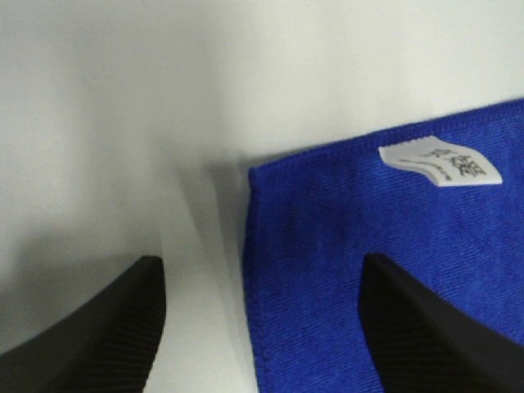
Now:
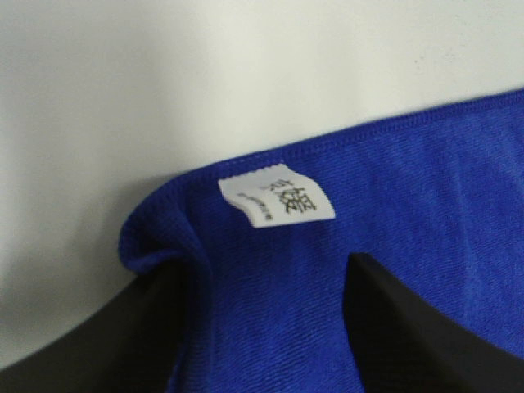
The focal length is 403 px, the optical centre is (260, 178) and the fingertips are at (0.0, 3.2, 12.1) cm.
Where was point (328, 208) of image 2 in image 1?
[496, 174]
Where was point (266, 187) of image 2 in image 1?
[429, 155]
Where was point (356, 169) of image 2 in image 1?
[499, 145]
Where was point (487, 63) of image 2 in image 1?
out of view
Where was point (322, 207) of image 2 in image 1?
[490, 173]
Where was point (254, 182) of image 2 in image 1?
[412, 150]
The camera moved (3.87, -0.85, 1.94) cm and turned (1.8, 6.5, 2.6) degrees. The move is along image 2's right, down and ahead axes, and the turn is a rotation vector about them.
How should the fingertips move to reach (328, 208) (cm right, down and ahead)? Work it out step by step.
Match in image 1: (496, 174)
Lens distortion: small
Corrected for the turn = (496, 174) rotated by (-1.8, -6.5, -2.6) degrees = (438, 177)
Shift in x = 438 - 328 = 110 px
Pixels from centre = 438 - 260 = 178 px
Depth = (focal length * move right - pixels from centre * move ahead) / shift = (403 * 3.87 - 178 * 1.94) / 110 = (1559.61 - 345.32) / 110 = 1214.29 / 110 = 11.0 cm
Right of the camera = (x - centre x) * depth / focal length = (328 - 260) * 11.0 / 403 = 1.9 cm
Down from the camera = (y - centre y) * depth / focal length = (208 - 178) * 11.0 / 403 = 0.8 cm
Offset = (right, down, depth) - fingertips = (1.9, 0.8, 11.0) - (0.0, 3.2, 12.1) = (1.9, -2.4, -1.1) cm
If I closed now, would that point be between the fingertips? no
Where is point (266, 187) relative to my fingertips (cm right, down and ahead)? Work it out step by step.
Match in image 1: (429, 155)
Lens distortion: small
Corrected for the turn = (429, 155) rotated by (-1.8, -6.5, -2.6) degrees = (376, 162)
Shift in x = 376 - 266 = 110 px
Pixels from centre = 376 - 260 = 116 px
Depth = (focal length * move right - pixels from centre * move ahead) / shift = (403 * 3.87 - 116 * 1.94) / 110 = (1559.61 - 225.04) / 110 = 1334.57 / 110 = 12.1 cm
Right of the camera = (x - centre x) * depth / focal length = (266 - 260) * 12.1 / 403 = 0.2 cm
Down from the camera = (y - centre y) * depth / focal length = (187 - 178) * 12.1 / 403 = 0.3 cm
Offset = (right, down, depth) - fingertips = (0.2, 0.3, 12.1) - (0.0, 3.2, 12.1) = (0.2, -2.9, 0.0) cm
If I closed now, would that point be between the fingertips? no
